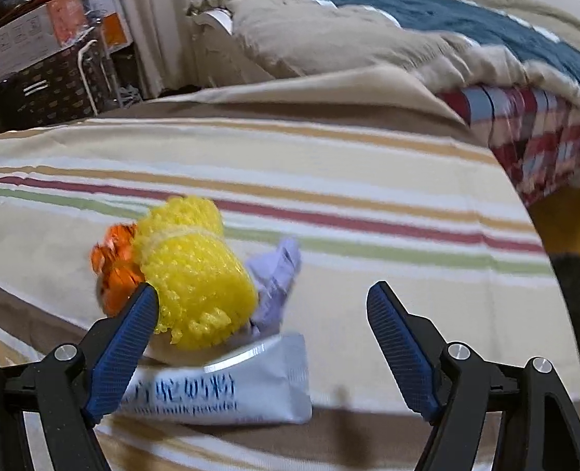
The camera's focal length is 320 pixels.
need distance pixel (x=141, y=60) to the white sachet at pixel (x=231, y=388)
[inches] Roughly is fine. Return JSON. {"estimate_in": 75}
Estimate the true distance between pixel (x=467, y=12) and pixel (x=487, y=240). [inches] Roughly is fine. Return JSON. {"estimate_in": 50}
how far is pixel (x=509, y=92) from pixel (x=189, y=133) in real life
[inches] Roughly is fine. Return JSON. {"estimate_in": 22}
Depth estimate for pixel (x=467, y=12), please. [inches] Roughly is fine. Return JSON. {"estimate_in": 35}
Which is the closer of the two, pixel (x=482, y=264) or the white sachet at pixel (x=231, y=388)? Return JSON. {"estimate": "white sachet at pixel (x=231, y=388)"}
Depth reading at pixel (x=141, y=60)? [inches] Roughly is fine. Return JSON. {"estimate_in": 58}
From where this photo was taken, how far away is pixel (x=487, y=240)? [inches] Roughly is fine. Return JSON. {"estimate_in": 8}
